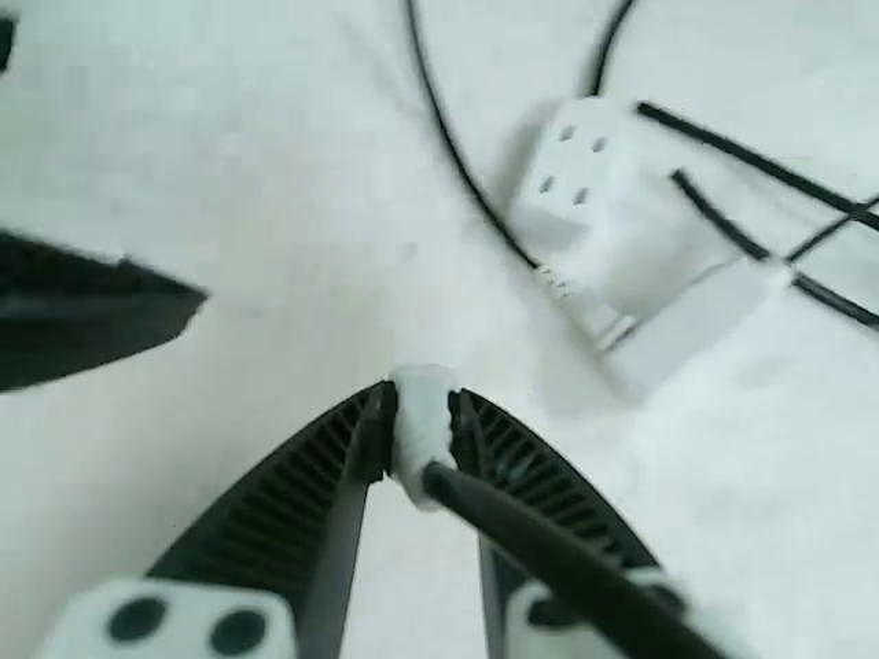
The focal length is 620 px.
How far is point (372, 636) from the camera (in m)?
0.176
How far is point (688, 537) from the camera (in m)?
0.191
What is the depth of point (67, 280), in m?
0.077
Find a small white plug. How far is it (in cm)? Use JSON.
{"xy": [419, 442], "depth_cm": 12.0}
